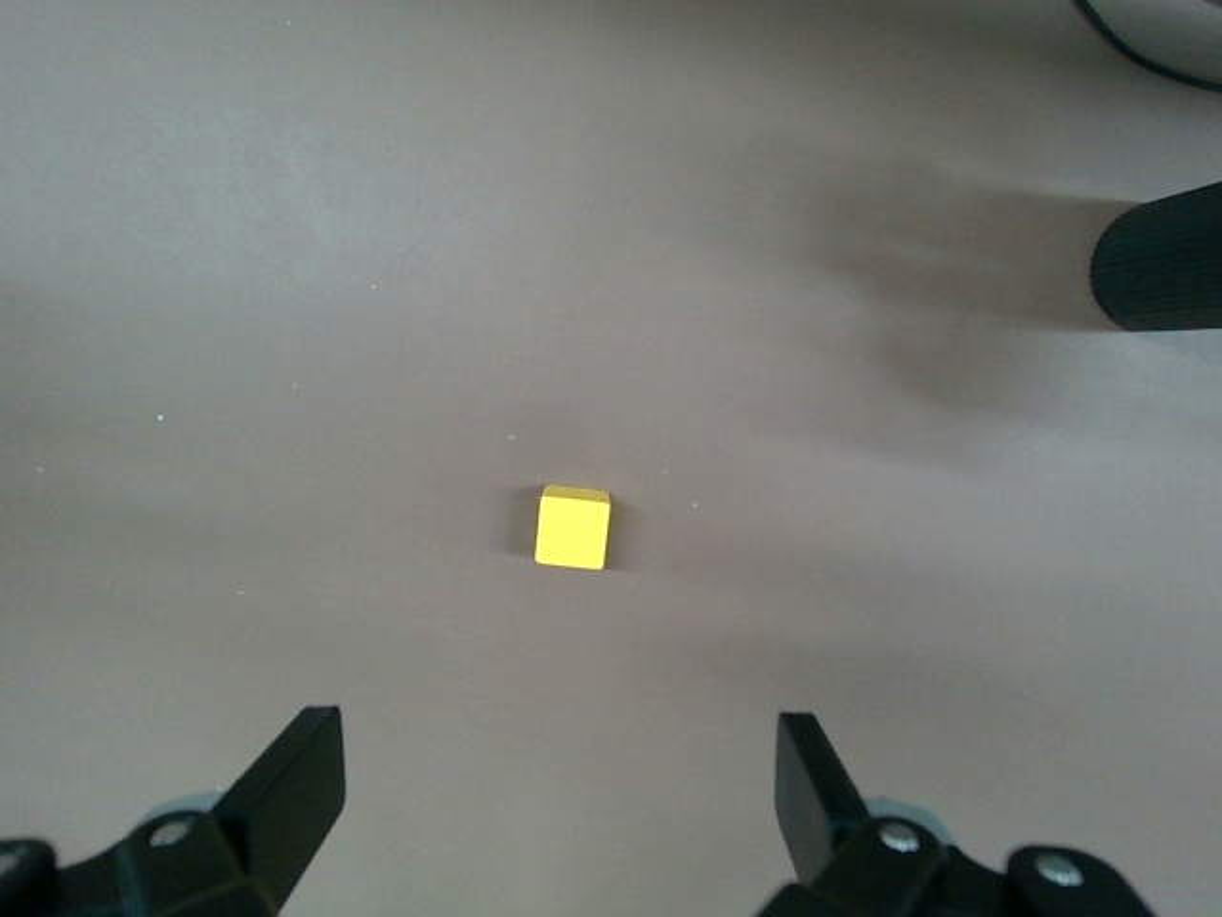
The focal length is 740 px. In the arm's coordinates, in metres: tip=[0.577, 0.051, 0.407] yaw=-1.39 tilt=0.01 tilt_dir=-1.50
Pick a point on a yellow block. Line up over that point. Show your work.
Yellow block: pixel (575, 514)
Going straight down, the gripper lands at: (589, 476)
Offset right in the image ≈ -0.009 m
Offset up in the image ≈ -0.021 m
Image right, in the arm's axes = (cos(yaw), sin(yaw)) = (cos(-1.39), sin(-1.39)) = (0.180, -0.984)
Image up, in the arm's axes = (-sin(yaw), cos(yaw)) = (0.984, 0.180)
Move = offset right × image right + offset up × image up = -0.009 × (0.180, -0.984) + (-0.021) × (0.984, 0.180) = (-0.022, 0.005) m
Target = tip + move = (0.577, 0.051) + (-0.022, 0.005) = (0.555, 0.056) m
Length of the move = √((-0.022)² + 0.005²) = 0.023 m
Lined up to begin with (within 0.02 m)? 0.023 ≥ 0.02, so no
